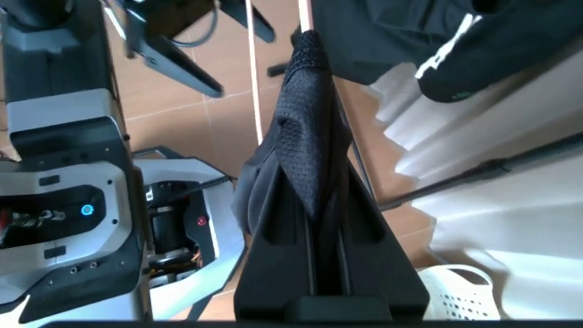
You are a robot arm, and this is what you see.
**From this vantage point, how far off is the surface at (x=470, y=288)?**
Looks like 95.2 centimeters.

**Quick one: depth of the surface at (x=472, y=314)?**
The camera is 99.2 centimeters from the surface at (x=472, y=314).

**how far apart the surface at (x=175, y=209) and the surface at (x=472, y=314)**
Around 107.9 centimeters, point to point.

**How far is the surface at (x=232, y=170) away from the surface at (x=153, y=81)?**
About 54.7 centimeters.

